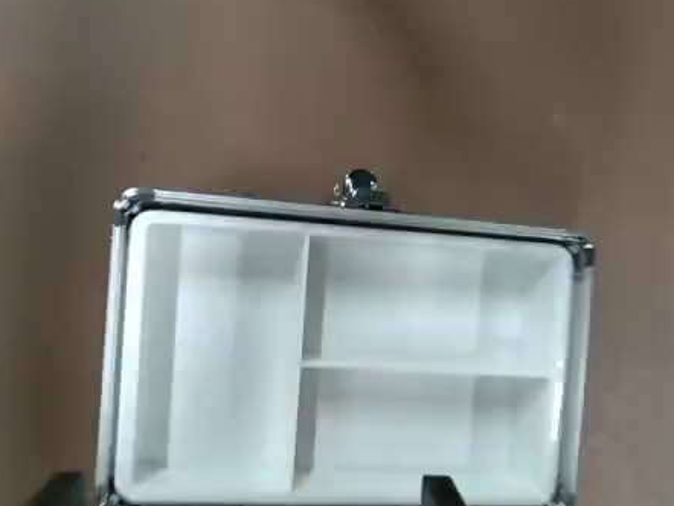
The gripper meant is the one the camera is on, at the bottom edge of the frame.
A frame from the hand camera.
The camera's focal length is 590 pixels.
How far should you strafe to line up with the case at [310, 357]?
right by 0.018 metres
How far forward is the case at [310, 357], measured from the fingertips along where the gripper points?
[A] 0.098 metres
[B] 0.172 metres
[B]
